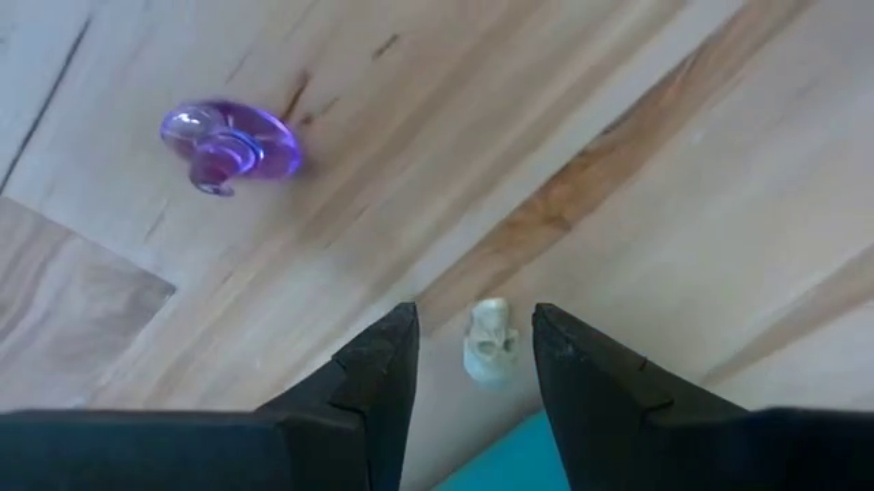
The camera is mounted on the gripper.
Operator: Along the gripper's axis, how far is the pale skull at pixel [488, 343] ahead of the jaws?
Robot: 1.1 cm.
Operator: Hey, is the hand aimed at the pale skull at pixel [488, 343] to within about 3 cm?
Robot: Yes.
